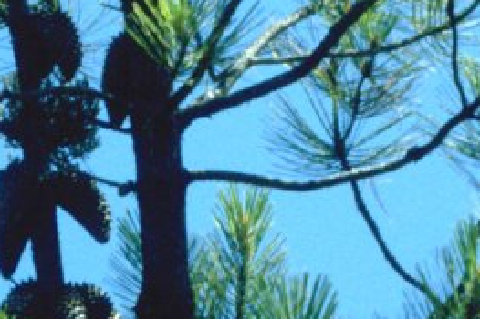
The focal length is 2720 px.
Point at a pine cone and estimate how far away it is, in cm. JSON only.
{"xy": [13, 214], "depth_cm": 292.1}
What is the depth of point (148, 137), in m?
2.98
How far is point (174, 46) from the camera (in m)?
2.78
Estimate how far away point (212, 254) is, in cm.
330.2
